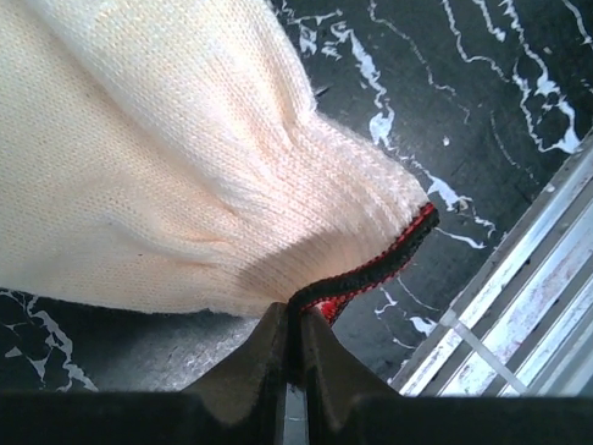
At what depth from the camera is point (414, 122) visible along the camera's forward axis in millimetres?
189

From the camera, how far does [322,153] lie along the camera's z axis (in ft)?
0.486

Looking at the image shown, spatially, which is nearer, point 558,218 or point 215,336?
point 215,336

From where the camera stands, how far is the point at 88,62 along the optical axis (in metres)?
0.131

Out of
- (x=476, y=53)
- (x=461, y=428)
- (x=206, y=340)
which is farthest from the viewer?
(x=476, y=53)

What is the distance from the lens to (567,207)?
0.729 ft

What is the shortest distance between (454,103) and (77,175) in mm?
141

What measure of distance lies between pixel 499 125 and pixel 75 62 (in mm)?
161

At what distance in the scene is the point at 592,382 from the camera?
240 millimetres

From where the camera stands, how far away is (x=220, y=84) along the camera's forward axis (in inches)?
5.42

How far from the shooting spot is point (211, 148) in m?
0.140

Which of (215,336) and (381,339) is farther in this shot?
(381,339)

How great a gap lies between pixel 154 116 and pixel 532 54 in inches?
6.24

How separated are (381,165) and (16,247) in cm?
11.2

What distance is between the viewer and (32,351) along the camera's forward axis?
6.06 inches

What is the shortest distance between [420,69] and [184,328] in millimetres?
131

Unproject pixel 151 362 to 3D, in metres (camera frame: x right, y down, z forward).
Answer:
(-0.052, 0.050, 0.167)

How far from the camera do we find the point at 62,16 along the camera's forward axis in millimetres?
127

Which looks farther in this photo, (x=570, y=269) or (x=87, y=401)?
(x=570, y=269)

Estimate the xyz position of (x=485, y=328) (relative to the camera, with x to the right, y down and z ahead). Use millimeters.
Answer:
(86, 48, 216)

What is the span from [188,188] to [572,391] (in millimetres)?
219

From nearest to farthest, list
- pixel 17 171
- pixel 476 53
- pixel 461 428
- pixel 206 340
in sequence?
pixel 461 428 < pixel 17 171 < pixel 206 340 < pixel 476 53

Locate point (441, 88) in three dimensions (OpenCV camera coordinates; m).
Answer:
(0.057, -0.052, 0.190)
